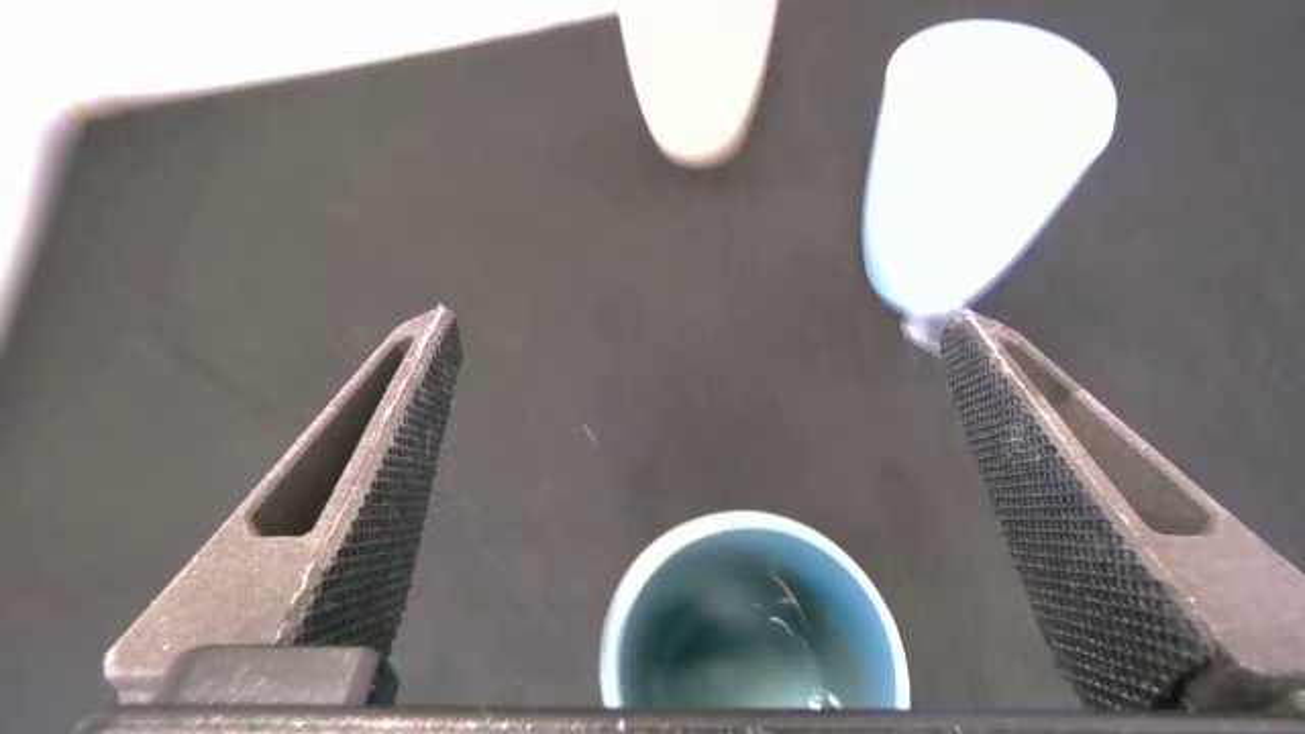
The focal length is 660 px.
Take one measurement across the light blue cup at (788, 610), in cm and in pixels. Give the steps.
Actual size: about 6.6 cm
Edge pixels: (610, 610), (888, 610)
Size in the image = 888 - 610 = 278 px
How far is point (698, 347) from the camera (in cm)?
31.5
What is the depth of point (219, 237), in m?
0.389
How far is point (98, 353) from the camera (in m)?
0.349
